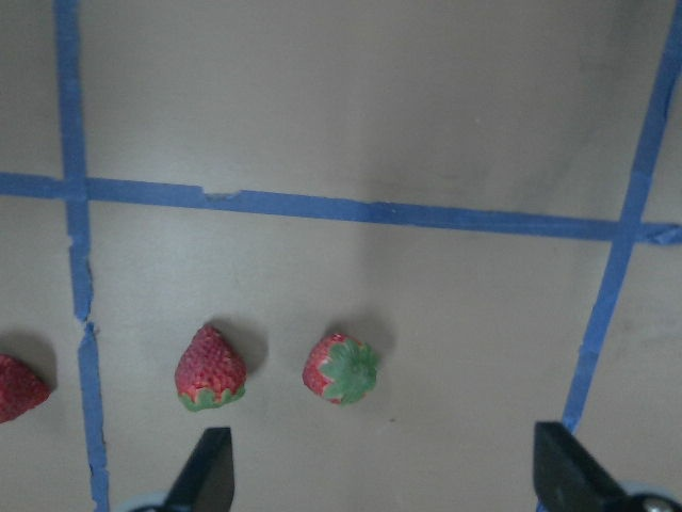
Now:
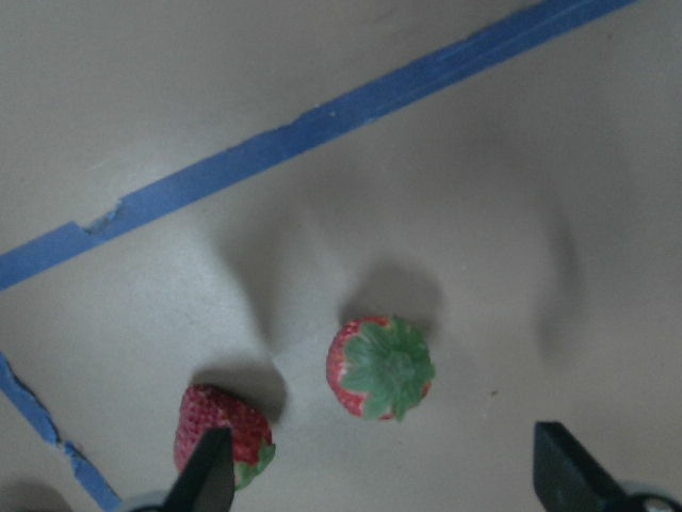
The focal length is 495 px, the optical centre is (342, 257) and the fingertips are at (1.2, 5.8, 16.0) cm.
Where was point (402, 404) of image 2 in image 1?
[349, 397]
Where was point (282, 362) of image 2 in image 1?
[274, 339]
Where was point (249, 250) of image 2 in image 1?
[299, 260]
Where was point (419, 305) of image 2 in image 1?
[379, 343]
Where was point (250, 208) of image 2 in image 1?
[315, 237]
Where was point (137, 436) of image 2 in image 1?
[145, 342]
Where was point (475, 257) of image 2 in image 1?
[426, 331]
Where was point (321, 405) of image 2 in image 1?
[282, 377]
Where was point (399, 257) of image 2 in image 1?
[382, 309]
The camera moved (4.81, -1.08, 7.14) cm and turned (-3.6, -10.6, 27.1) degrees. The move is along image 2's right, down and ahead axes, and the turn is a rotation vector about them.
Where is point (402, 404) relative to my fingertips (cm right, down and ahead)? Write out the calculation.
In image 1: (349, 397)
Lens distortion: small
Without the rotation = (349, 397) rotated by (3.6, 10.6, -27.1) degrees = (495, 329)
Parallax in x = 495 - 402 = 93 px
Pixels from centre = 495 - 342 = 153 px
Depth = (focal length × move right - pixels from centre × move ahead) / parallax = (495 × 4.81 - 153 × 7.14) / 93 = (2380.95 - 1092.42) / 93 = 1288.53 / 93 = 13.9 cm
Right of the camera = (x - centre x) × depth / focal length = (402 - 342) × 13.9 / 495 = 1.7 cm
Down from the camera = (y - centre y) × depth / focal length = (404 - 257) × 13.9 / 495 = 4.1 cm
From the fingertips = (right, down, depth) - fingertips = (1.7, 4.1, 13.9) - (1.2, 5.8, 16.0) = (0.5, -1.7, -2.1) cm
Between the fingers? no
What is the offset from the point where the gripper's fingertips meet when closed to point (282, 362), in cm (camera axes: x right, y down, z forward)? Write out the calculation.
In image 1: (274, 339)
Lens distortion: small
Without the rotation = (274, 339) rotated by (3.6, 10.6, -27.1) degrees = (400, 309)
Parallax in x = 400 - 282 = 118 px
Pixels from centre = 400 - 342 = 58 px
Depth = (focal length × move right - pixels from centre × move ahead) / parallax = (495 × 4.81 - 58 × 7.14) / 118 = (2380.95 - 414.12) / 118 = 1966.83 / 118 = 16.7 cm
Right of the camera = (x - centre x) × depth / focal length = (282 - 342) × 16.7 / 495 = -2.0 cm
Down from the camera = (y - centre y) × depth / focal length = (362 - 257) × 16.7 / 495 = 3.5 cm
From the fingertips = (right, down, depth) - fingertips = (-2.0, 3.5, 16.7) - (1.2, 5.8, 16.0) = (-3.2, -2.3, 0.7) cm
Between the fingers? no
